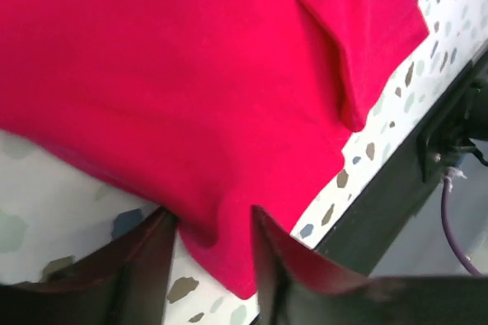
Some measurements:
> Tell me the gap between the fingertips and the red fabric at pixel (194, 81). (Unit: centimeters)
5.8
